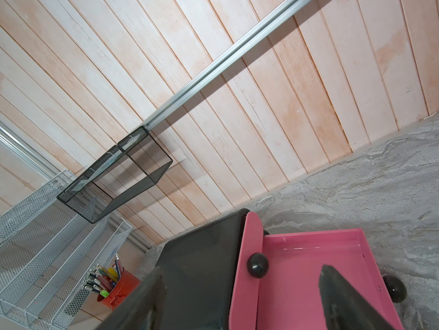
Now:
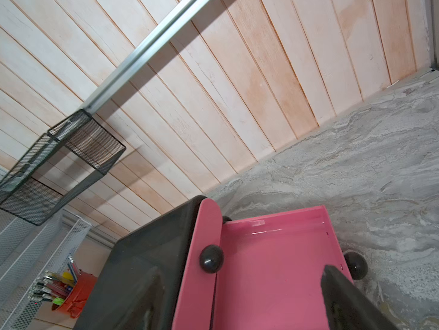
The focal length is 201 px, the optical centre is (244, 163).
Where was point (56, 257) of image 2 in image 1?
[102, 255]
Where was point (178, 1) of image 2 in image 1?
[232, 42]
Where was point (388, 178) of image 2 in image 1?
[426, 208]
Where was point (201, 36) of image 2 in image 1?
[248, 69]
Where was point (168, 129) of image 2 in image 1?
[209, 147]
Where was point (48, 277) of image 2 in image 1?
[99, 270]
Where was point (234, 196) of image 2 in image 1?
[266, 213]
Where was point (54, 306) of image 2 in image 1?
[99, 297]
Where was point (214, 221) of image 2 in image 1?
[258, 232]
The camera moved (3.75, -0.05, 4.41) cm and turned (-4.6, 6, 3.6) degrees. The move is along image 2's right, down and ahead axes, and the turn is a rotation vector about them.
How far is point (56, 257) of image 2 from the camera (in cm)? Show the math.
Same point in image 1: (102, 255)
Lens distortion: small, but non-square pixels can throw off triangulation
Depth by eye ≈ 62.7 cm
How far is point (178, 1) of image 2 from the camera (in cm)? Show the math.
Same point in image 1: (232, 42)
Lens distortion: small, but non-square pixels can throw off triangulation
Depth by eye ≈ 41.8 cm
